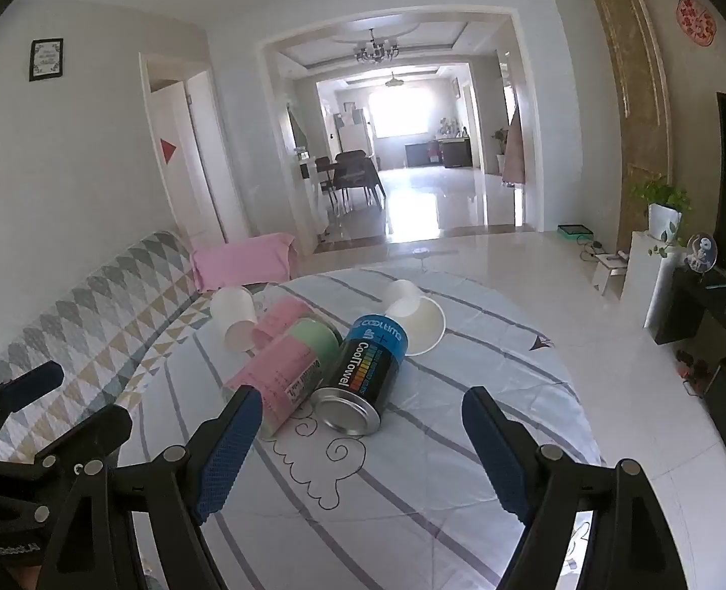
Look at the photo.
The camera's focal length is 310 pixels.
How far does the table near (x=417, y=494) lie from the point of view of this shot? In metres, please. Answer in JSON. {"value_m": 0.199}
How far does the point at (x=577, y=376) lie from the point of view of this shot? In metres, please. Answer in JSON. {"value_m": 1.062}
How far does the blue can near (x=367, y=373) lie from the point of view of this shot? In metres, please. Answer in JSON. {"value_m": 0.258}
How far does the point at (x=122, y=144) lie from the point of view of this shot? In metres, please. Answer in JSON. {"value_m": 1.236}
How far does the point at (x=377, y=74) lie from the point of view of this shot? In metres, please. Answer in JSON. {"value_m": 4.423}
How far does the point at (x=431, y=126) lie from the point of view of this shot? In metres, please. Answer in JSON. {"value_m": 4.839}
